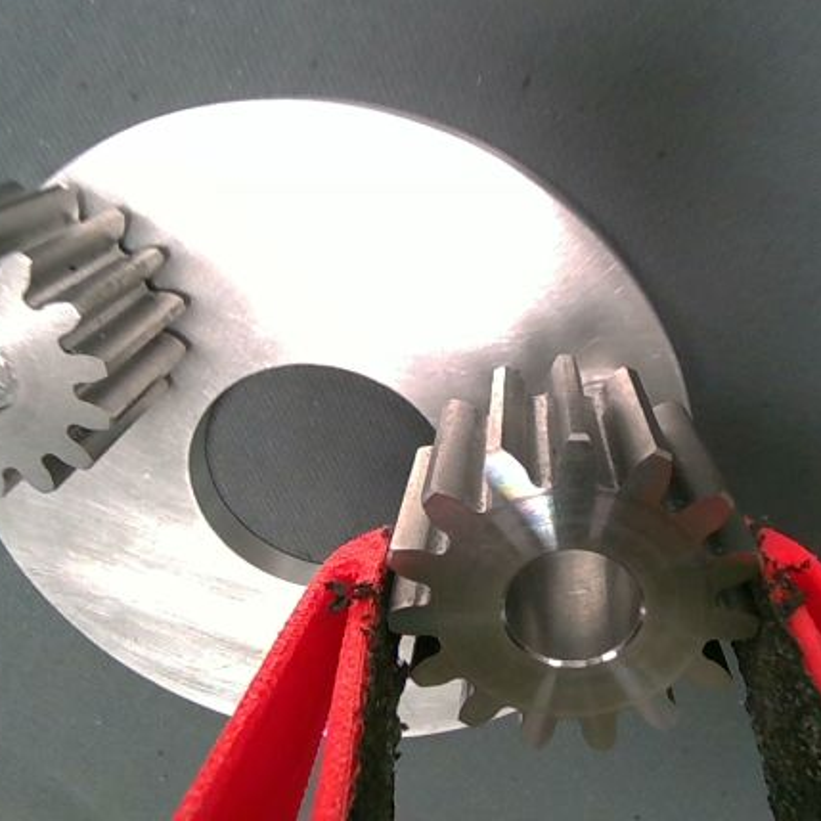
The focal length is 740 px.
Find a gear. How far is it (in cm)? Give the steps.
Position in the image: (25, 347)
Edges: (32, 192), (32, 485)
Size in the image = 485 - 192 = 293 px
Physical size: about 4.2 cm
Distance from the camera = focal length * physical size / size in the image = 740 * 4.2 / 293 = 10.6 cm
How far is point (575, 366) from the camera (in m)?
0.10
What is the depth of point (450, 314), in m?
0.12
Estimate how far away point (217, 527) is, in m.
0.14
